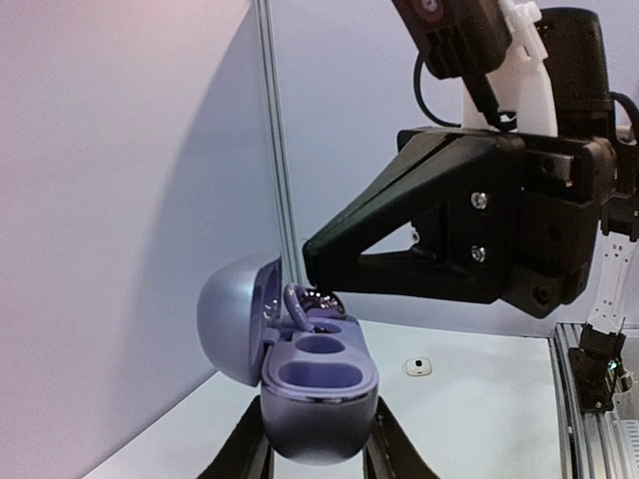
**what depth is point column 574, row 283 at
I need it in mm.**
102 mm

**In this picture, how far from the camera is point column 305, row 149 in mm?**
877 mm

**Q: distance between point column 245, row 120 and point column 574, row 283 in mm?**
797 mm

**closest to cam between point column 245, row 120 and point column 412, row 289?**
Point column 412, row 289

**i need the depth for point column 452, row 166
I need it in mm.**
105 mm

